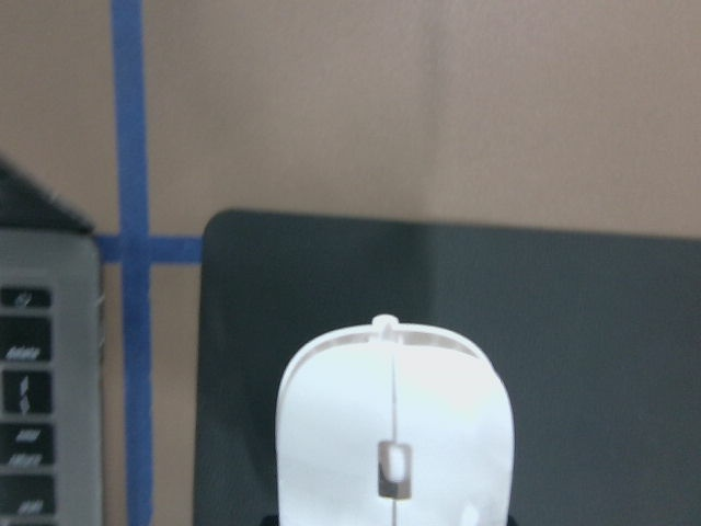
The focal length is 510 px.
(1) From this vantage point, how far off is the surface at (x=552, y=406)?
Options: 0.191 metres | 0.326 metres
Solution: 0.191 metres
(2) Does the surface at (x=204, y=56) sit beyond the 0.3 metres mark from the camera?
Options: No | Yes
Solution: No
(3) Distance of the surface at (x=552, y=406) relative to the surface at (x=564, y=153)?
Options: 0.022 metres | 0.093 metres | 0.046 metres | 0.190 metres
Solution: 0.093 metres
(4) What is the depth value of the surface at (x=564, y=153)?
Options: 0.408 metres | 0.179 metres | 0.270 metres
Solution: 0.179 metres
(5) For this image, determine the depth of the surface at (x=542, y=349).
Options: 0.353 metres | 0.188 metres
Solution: 0.188 metres
